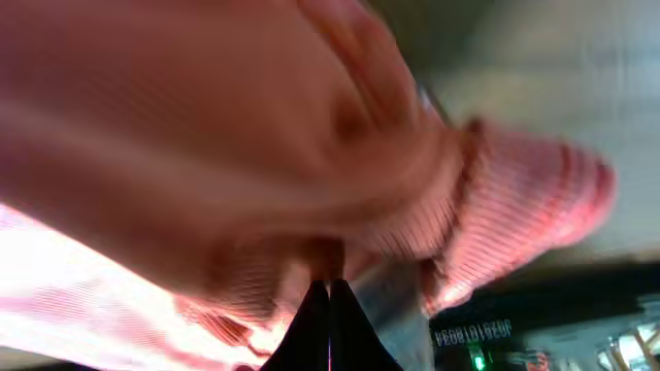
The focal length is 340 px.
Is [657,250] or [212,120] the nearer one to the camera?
[212,120]

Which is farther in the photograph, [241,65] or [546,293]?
[546,293]

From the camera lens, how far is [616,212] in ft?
0.547

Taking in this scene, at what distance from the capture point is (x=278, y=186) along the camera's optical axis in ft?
0.321

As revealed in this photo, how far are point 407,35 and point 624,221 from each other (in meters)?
0.166

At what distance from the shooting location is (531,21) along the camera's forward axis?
0.094m

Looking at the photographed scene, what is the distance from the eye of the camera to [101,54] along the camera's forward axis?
0.080 meters

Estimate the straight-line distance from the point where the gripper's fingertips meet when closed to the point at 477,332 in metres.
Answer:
0.144

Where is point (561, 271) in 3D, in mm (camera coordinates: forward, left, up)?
(206, -146, -54)

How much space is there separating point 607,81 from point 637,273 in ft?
0.540

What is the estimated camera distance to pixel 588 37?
3.92 inches

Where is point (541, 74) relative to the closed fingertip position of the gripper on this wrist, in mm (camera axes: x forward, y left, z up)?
(12, -69, 70)

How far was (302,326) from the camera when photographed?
0.219ft

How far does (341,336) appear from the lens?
2.50 inches

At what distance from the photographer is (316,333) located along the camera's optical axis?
6.5 cm

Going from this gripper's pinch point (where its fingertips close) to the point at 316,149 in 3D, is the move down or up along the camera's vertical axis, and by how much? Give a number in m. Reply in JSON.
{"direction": "up", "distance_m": 0.045}

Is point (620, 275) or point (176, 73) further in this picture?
point (620, 275)

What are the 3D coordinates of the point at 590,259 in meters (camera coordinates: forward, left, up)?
(0.199, -0.158, -0.045)

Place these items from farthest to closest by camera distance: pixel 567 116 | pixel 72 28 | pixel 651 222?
pixel 651 222 → pixel 567 116 → pixel 72 28

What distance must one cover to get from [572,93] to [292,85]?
0.096m

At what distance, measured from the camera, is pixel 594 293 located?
0.198 metres

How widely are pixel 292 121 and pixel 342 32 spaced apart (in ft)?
0.089

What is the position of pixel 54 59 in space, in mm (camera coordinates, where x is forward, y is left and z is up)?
(79, 65, 30)

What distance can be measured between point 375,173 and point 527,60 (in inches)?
2.38

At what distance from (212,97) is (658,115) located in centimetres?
15.8

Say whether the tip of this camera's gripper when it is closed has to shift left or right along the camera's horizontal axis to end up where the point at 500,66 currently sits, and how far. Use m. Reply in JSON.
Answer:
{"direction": "right", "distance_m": 0.054}

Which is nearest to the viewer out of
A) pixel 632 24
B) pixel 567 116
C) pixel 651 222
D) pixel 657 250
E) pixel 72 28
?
pixel 72 28
